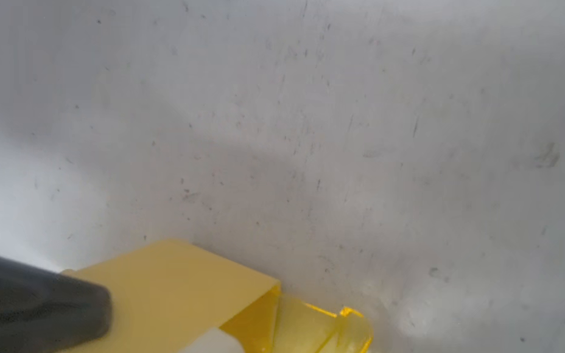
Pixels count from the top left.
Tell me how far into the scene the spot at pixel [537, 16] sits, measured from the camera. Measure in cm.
About 9.8 cm from the camera.

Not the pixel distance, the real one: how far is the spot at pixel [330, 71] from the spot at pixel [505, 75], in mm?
43 mm or so.

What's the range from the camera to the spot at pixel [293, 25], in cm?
The depth is 12.4 cm.

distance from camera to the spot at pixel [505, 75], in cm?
The depth is 10.1 cm.

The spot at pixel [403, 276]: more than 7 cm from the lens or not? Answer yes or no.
yes

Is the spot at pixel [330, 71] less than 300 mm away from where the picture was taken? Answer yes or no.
yes

